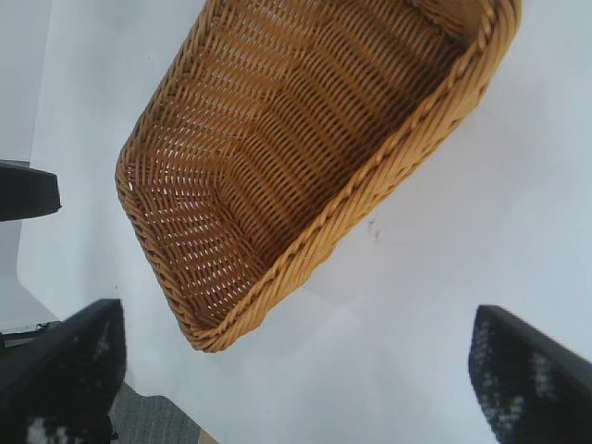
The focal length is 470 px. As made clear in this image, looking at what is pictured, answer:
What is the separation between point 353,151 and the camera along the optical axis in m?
0.342

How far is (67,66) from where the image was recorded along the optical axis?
0.628m

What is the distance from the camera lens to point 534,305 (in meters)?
0.263

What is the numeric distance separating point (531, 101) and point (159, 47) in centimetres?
37.8

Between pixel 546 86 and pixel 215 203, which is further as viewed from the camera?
pixel 215 203

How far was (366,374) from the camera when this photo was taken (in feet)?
1.067

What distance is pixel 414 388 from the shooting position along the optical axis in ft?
0.993

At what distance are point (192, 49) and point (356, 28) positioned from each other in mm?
118

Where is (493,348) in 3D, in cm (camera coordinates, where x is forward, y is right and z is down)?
(11.0, 4.5, 3.2)

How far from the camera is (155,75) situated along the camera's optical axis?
1.656 ft

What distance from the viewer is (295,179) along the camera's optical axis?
1.224ft

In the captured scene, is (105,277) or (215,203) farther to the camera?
(105,277)

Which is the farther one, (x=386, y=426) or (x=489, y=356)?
(x=386, y=426)

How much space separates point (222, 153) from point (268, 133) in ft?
0.158

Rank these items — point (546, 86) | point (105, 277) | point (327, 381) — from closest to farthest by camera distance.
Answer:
point (546, 86), point (327, 381), point (105, 277)

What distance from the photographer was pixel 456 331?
287mm

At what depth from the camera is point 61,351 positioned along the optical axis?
91 mm

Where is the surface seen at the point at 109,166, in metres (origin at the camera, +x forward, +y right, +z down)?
(0.554, -0.220, -0.051)

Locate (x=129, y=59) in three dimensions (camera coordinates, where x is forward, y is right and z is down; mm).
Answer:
(537, -190, -170)

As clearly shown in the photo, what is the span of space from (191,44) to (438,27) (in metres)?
0.164

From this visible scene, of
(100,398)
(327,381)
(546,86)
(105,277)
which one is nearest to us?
(100,398)

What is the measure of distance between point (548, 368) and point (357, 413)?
0.269 m

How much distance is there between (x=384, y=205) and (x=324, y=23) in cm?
14.6
